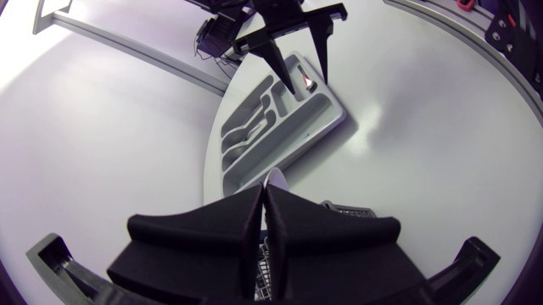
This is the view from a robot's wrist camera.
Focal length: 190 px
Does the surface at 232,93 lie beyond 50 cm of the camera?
Yes
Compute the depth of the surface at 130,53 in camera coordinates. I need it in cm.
67.9 cm
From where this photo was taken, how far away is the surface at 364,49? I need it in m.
0.330 m
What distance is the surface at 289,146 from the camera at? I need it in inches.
16.7 in
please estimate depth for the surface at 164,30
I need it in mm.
1371 mm
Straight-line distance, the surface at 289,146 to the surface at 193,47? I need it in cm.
143.8 cm
